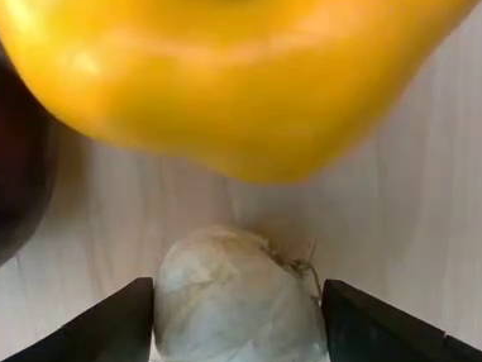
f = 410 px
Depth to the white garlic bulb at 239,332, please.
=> 0.092 m
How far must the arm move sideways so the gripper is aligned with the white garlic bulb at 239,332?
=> 0.001 m right
